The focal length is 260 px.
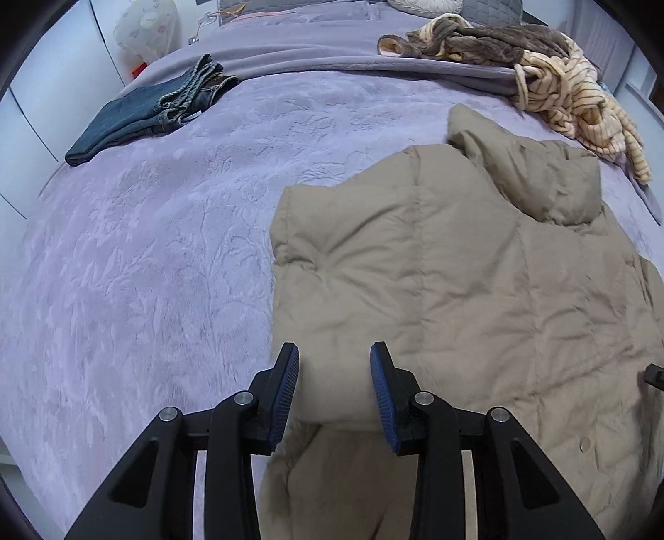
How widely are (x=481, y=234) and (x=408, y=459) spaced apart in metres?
0.168

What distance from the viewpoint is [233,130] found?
27.3 cm

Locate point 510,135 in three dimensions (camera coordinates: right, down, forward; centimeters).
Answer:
(18.6, -15.8, 19.1)

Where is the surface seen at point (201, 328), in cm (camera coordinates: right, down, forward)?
(-10.3, 3.4, 17.8)

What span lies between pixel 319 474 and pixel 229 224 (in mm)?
208

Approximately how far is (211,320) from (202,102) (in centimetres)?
39.6

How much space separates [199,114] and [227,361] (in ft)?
1.347

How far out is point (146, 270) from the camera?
0.194 meters

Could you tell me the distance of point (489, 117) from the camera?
1.010ft

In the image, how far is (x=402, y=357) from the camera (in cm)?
14.7

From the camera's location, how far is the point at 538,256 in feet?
0.557

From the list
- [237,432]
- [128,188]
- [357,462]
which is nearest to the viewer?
[237,432]

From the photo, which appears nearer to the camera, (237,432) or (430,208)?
(237,432)

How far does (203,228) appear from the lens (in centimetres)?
20.8

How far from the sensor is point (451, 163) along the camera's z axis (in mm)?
199

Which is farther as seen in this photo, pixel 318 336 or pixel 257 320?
pixel 257 320

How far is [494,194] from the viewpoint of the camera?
0.197 meters

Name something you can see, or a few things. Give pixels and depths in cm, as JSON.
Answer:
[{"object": "lilac bed cover", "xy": [145, 271], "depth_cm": 19.4}, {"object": "large tan puffer jacket", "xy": [477, 282], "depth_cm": 16.2}]
